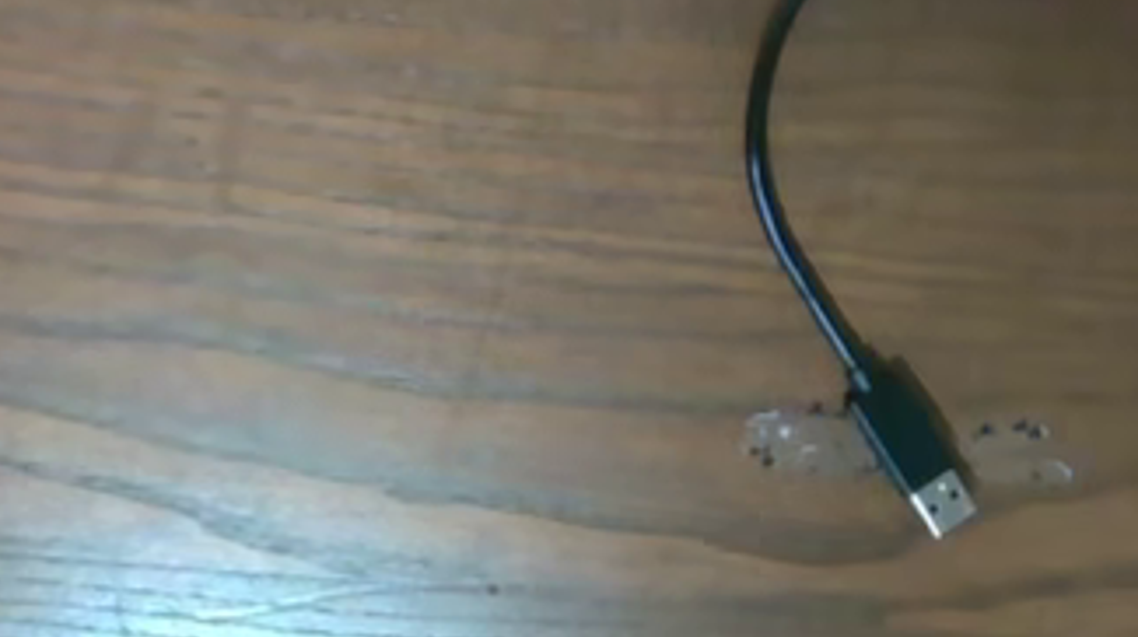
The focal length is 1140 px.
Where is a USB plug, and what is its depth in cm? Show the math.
Pixel: (891, 407)
Edges: (867, 364), (960, 524)
Size in pixels = √((960 - 867)² + (524 - 364)²) = 185 px
Actual size ≈ 4.5 cm
Distance from the camera = focal length · actual size / size in pixels = 1140 · 4.5 / 185 = 27.7 cm
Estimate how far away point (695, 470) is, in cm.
27.6
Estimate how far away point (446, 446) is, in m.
0.273
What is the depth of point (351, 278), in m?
0.266
